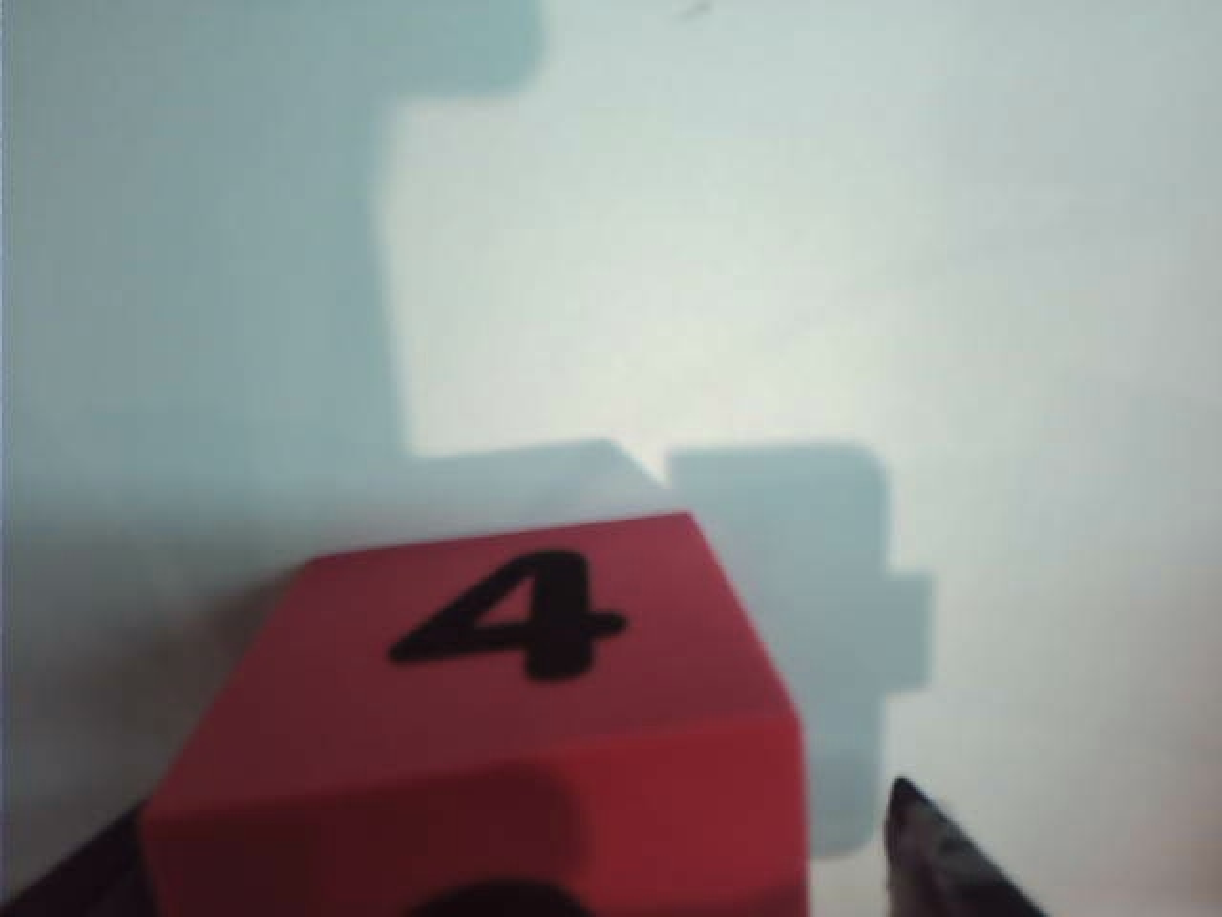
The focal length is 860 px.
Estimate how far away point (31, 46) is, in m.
0.096
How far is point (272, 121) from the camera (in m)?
0.100
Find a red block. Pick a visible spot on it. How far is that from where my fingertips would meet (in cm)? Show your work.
Where the fingertips would meet: pixel (542, 808), depth ≈ 9.5 cm
Red block: pixel (541, 725), depth ≈ 7.2 cm
Ahead = object depth - fingertip depth = 7.2 - 9.5 = -2.3 cm
Right of the fingertips ≈ 0.2 cm
Down from the fingertips ≈ -1.6 cm
Total distance = √(ahead² + right² + down²) = √((-2.3)² + 0.2² + (-1.6)²) = 2.8 cm
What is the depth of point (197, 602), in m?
0.114
